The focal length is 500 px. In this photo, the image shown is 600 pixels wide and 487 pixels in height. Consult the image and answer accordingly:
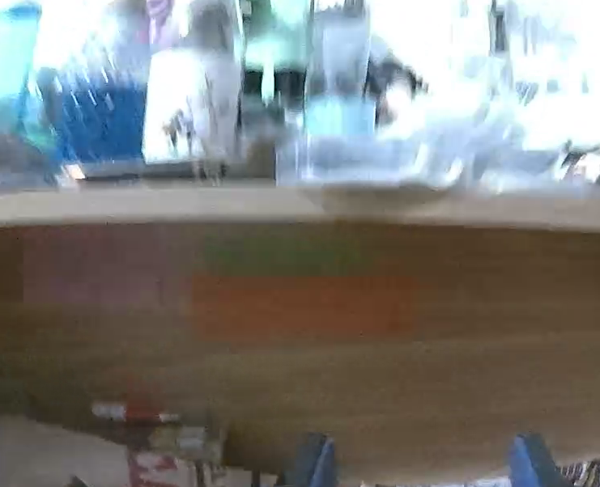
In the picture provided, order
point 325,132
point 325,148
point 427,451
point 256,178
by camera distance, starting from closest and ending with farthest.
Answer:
point 325,148
point 325,132
point 256,178
point 427,451

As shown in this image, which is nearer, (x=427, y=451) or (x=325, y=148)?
(x=325, y=148)

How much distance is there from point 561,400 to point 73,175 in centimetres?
51.2

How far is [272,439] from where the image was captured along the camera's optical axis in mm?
465

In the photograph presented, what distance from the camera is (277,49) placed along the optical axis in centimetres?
35.1

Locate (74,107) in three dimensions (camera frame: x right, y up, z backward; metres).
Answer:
(-0.132, 0.080, -0.258)

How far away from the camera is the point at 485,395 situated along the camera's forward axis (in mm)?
469

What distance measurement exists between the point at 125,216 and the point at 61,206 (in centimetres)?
3.5

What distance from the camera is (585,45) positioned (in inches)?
15.59

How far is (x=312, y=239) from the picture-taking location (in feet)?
1.466

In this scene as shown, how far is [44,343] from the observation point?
0.442 metres

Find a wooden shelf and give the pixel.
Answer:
(326,206)

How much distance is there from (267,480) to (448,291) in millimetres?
241

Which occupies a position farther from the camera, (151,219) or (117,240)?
(117,240)

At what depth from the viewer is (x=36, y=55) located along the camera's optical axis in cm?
41.6

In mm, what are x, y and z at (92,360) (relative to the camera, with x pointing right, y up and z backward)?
(-206, -103, -447)

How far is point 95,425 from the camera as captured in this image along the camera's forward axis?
434 millimetres

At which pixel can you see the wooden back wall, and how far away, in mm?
[425, 356], 463 mm

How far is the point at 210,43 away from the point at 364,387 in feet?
1.127
